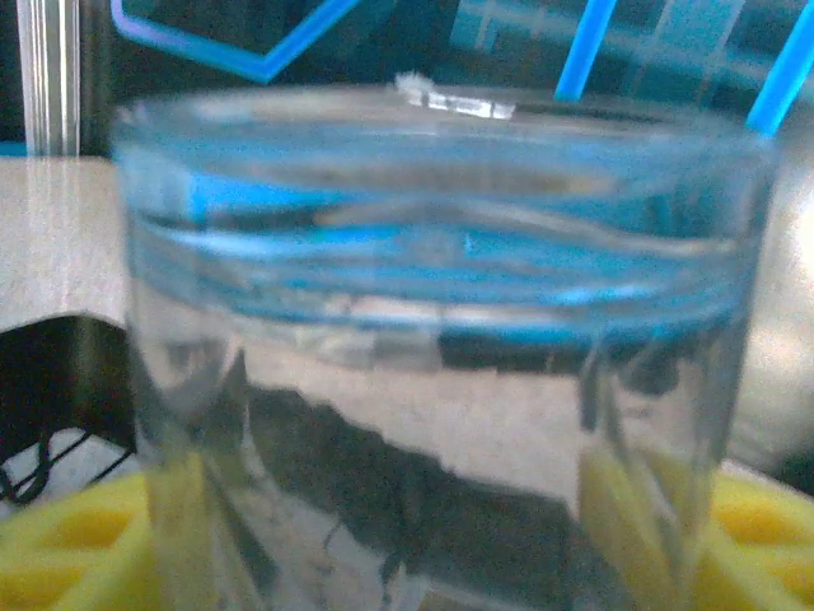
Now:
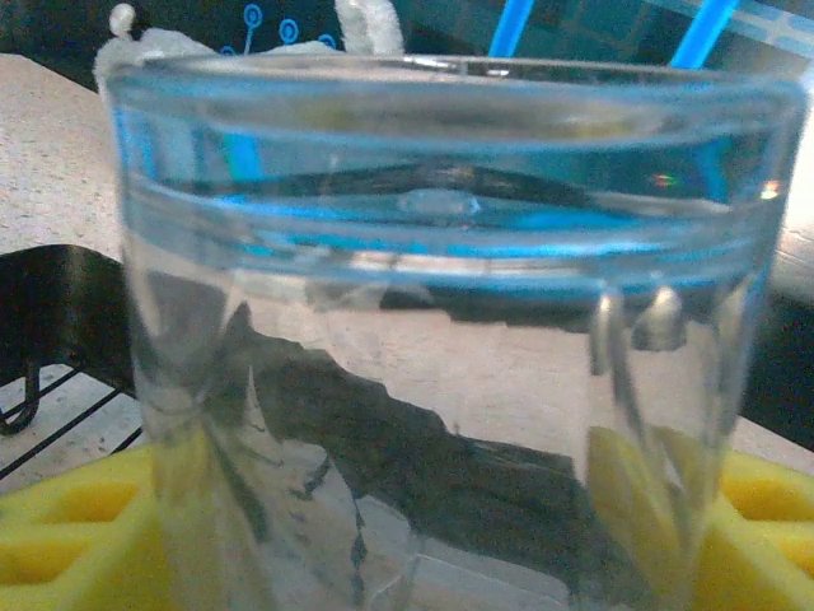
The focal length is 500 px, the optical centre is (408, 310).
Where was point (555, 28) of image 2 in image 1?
[617, 79]
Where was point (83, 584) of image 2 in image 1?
on the gripper
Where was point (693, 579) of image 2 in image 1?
on the gripper
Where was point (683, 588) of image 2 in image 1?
on the gripper
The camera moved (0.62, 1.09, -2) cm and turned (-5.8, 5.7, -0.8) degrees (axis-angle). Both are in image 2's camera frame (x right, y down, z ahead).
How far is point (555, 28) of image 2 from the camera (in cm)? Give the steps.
Match in image 1: (617, 79)
Lens distortion: small
Without the rotation = (617, 79) rotated by (5.8, -5.7, 0.8) degrees = (574, 27)
Parallax in x = 574 − 555 = 19 px
Pixels from centre = 574 − 408 = 166 px
Depth = (focal length × move right − pixels from centre × move ahead) ÷ parallax = (500 × 0.62 − 166 × (-2)) ÷ 19 = (310 − (-332)) ÷ 19 = 642 ÷ 19 = 33.8 cm
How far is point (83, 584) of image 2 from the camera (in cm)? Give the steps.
Match in image 1: it moves with the camera, so can't triangulate
Estimated depth ≈ 5.0 cm
